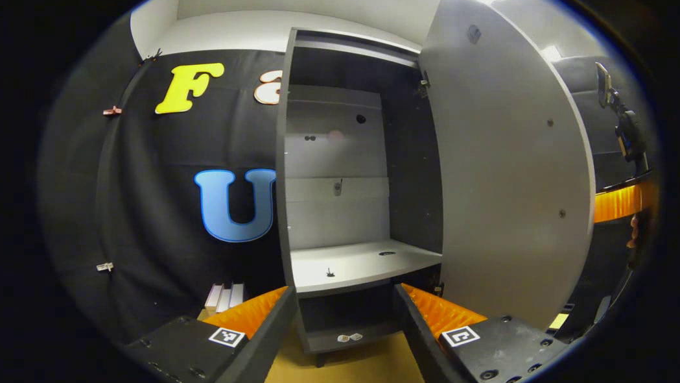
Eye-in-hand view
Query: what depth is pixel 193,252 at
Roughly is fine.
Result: The depth is 61 cm.
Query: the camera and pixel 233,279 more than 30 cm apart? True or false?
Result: true
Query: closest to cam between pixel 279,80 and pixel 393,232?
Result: That would be pixel 393,232.
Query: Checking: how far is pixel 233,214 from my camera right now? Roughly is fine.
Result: 68 cm.
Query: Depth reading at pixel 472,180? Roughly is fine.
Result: Close to 35 cm.
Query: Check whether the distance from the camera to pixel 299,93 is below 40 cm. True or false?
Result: false
